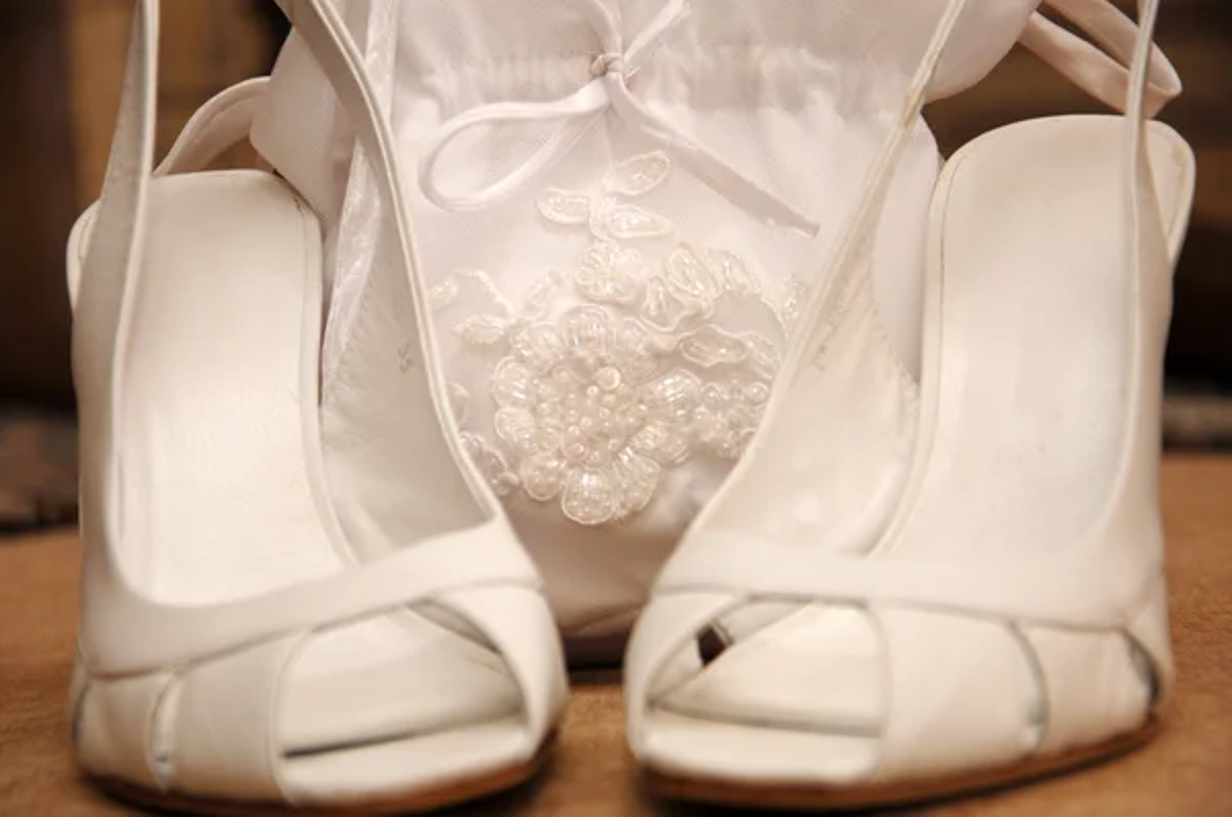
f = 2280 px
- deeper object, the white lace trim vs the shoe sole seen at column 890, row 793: white lace trim
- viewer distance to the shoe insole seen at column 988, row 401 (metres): 0.445
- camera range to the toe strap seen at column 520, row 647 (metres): 0.355
